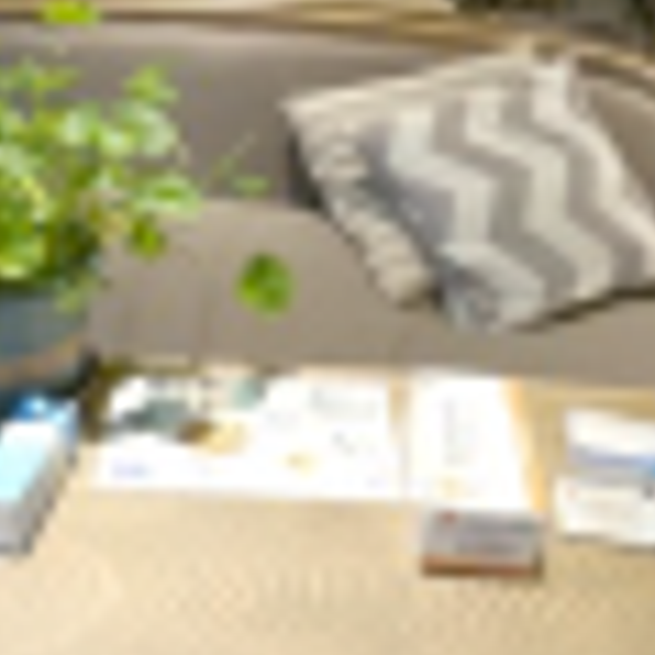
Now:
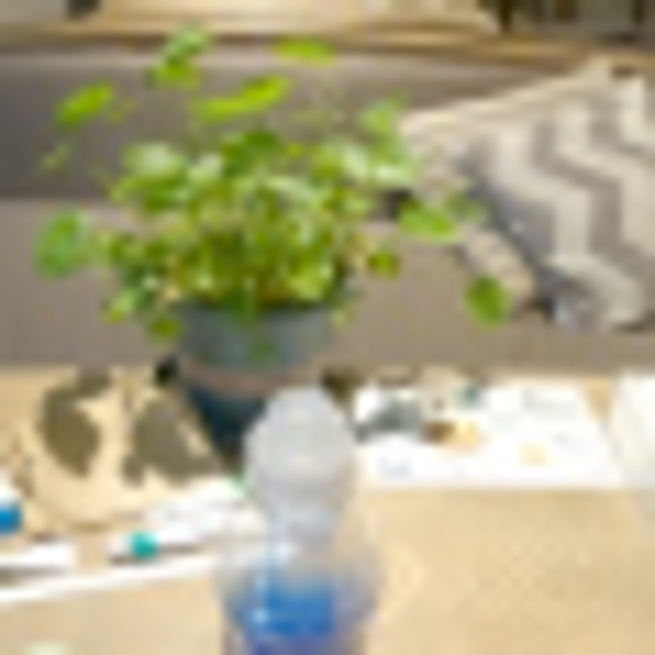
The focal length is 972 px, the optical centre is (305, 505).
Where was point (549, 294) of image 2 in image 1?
[441, 285]
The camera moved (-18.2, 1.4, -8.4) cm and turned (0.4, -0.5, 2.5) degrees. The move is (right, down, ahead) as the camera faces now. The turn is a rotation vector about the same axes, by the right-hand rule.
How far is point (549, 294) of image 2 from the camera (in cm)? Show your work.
Same point in image 1: (441, 285)
Lens distortion: too large to triangulate
Estimated depth ≈ 146.3 cm
